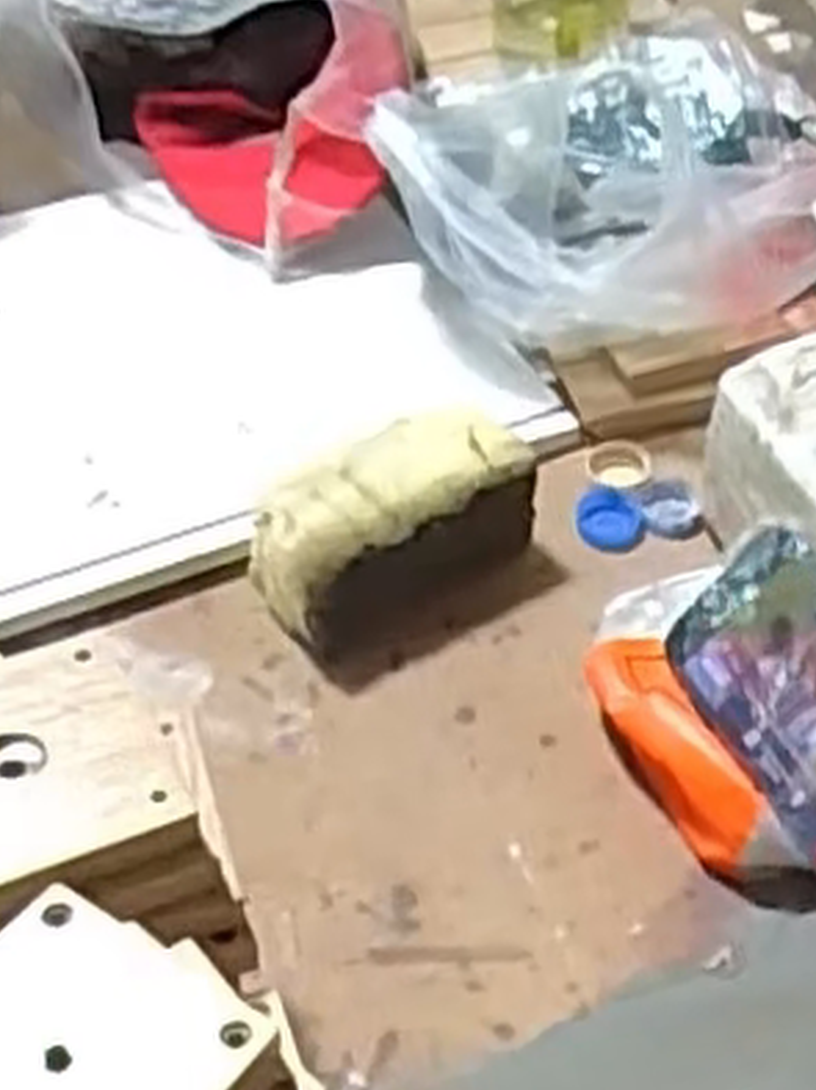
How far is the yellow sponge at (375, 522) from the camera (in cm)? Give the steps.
Edge pixels: (268, 614), (531, 447)
True span ≈ 14.1 cm
Span in pixels = √((531 - 268)² + (614 - 447)²) = 312 px
Focal length ≈ 1620 px
Distance from the camera = focal length × true span / span in pixels = 1620 × 14.1 / 312 = 73.2 cm
